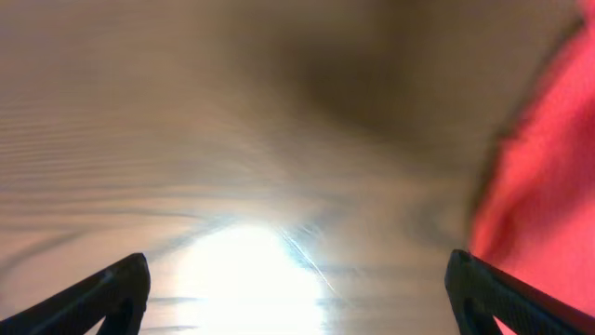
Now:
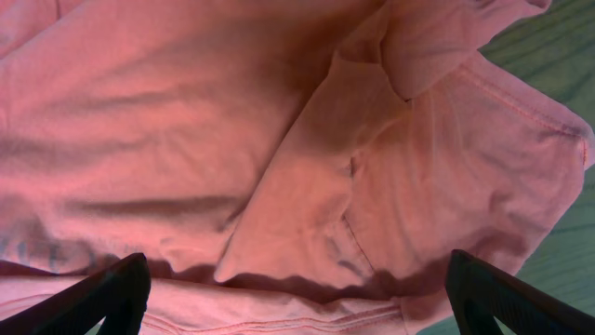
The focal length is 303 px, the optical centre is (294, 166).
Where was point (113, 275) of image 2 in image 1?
on the gripper
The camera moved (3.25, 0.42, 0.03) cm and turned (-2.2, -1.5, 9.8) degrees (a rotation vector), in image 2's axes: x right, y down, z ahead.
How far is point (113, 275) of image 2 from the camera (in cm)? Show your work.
Same point in image 1: it moves with the camera, so can't triangulate
Estimated depth ≈ 7.8 cm
